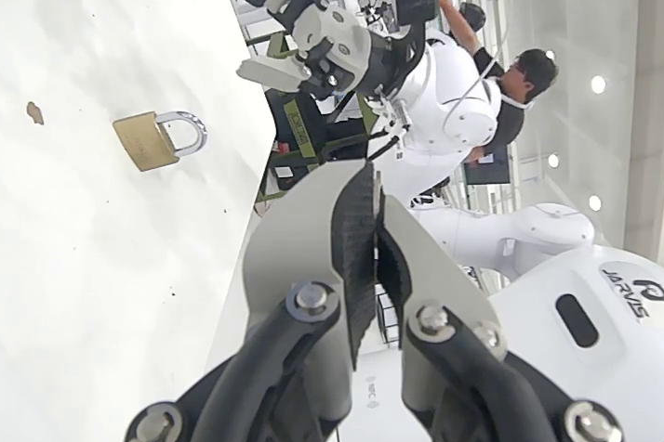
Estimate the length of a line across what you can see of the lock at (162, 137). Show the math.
Real size ≈ 4.3 cm
Edge pixels: (156, 112), (169, 165)
Size in pixels = sqrt((169 - 156)^2 + (165 - 112)^2) = 55 px
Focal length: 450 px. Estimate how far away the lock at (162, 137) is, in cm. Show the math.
Depth = focal length * real size / size in pixels = 450 * 4.3 / 55 = 35.2 cm
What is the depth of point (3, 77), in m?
0.241
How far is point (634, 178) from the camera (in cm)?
455.3
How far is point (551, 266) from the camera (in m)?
0.526
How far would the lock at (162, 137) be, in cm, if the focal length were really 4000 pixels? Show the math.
Depth = focal length * real size / size in pixels = 4000 * 4.3 / 55 = 312.7 cm
